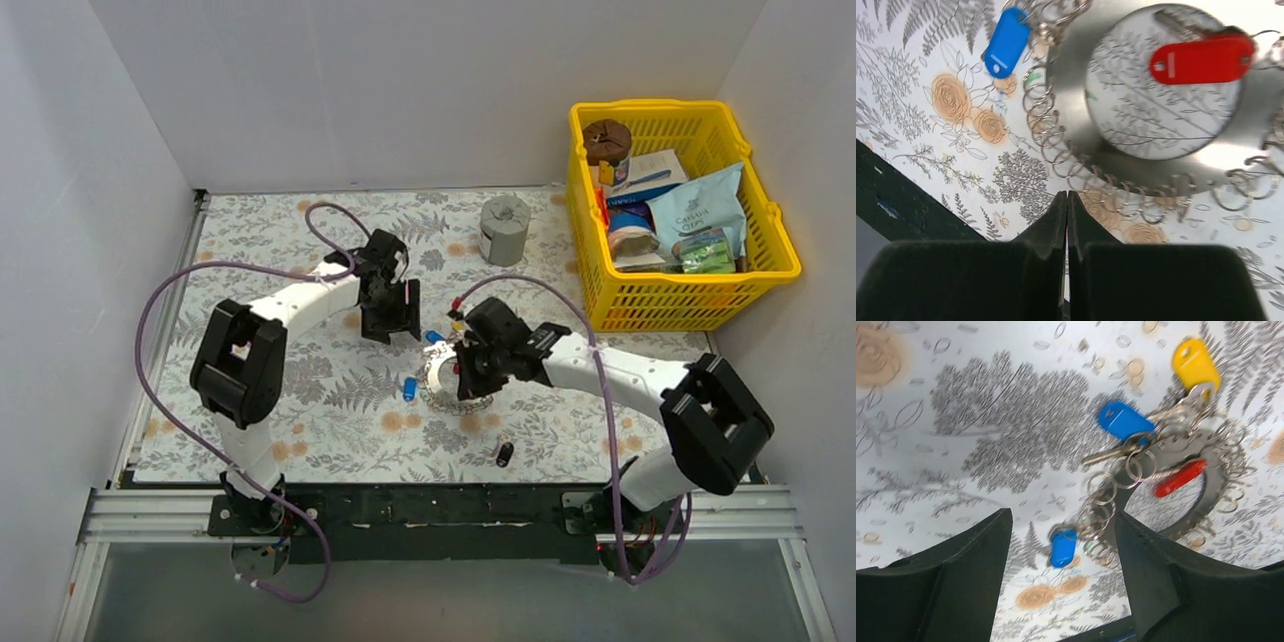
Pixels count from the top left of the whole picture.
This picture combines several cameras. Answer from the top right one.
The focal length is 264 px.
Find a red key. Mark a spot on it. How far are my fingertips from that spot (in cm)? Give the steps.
Where the fingertips would meet: at (1067, 197), depth ≈ 14.9 cm
Red key: at (1202, 59), depth ≈ 13.3 cm
Ahead = object depth − fingertip depth = 13.3 − 14.9 = -1.6 cm
Right of the fingertips ≈ 6.9 cm
Down from the fingertips ≈ -7.2 cm
Total distance = √(ahead² + right² + down²) = √((-1.6)² + 6.9² + (-7.2)²) = 10.1 cm
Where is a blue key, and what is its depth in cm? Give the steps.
Position in the image: (1006, 41)
Edge pixels: (992, 36), (1023, 50)
Span in pixels = √((1023 − 992)² + (50 − 36)²) = 34 px
True span ≈ 2.3 cm
Depth = focal length × true span / span in pixels = 264 × 2.3 / 34 = 17.9 cm
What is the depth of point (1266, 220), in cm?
15.9
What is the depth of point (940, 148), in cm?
23.9
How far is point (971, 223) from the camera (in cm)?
26.4
